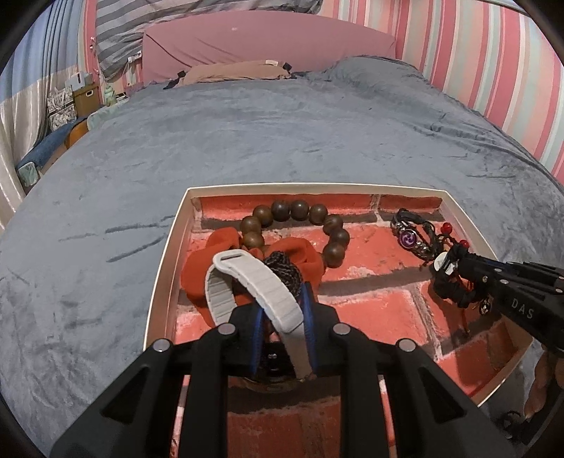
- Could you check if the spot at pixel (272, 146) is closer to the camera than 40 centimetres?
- Yep
